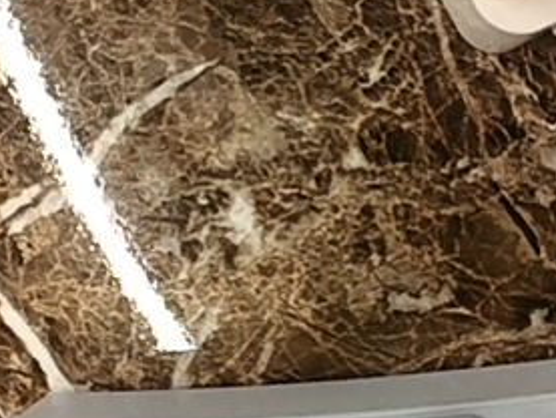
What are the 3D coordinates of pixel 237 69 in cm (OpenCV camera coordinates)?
(-1.0, -3.4, 16.4)

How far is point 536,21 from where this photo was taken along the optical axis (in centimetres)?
12.4

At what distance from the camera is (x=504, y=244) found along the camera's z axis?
16.0 centimetres

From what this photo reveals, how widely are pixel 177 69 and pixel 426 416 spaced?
0.100 meters

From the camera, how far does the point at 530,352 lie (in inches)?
6.41

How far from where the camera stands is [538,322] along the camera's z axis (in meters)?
0.161

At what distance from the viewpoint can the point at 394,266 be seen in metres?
0.165

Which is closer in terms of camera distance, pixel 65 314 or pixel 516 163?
pixel 516 163

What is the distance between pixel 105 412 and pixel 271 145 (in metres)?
0.076

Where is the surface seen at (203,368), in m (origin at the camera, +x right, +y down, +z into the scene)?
(-0.020, 0.041, 0.175)

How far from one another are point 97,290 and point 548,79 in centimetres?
12.6

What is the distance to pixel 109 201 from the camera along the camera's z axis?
0.566 ft

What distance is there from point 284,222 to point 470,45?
62mm

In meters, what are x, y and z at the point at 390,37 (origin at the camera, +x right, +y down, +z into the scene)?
(0.026, -0.041, 0.158)

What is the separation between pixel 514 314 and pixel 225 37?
98 millimetres

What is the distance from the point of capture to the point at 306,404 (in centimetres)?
15.2

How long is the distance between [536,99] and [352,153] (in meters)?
0.046

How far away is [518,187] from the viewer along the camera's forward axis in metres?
0.158

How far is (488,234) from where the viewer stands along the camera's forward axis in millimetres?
160
